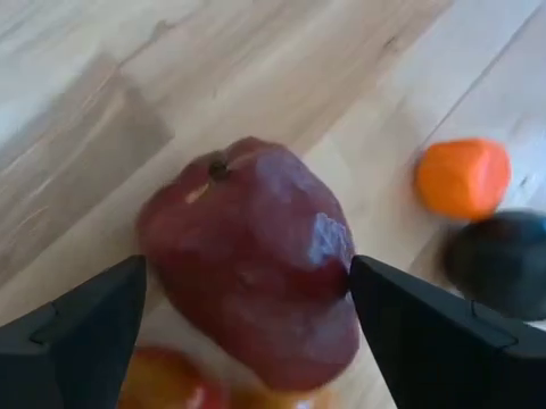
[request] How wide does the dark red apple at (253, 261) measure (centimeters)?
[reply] 7.9
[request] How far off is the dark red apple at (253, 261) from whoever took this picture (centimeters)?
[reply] 10.0
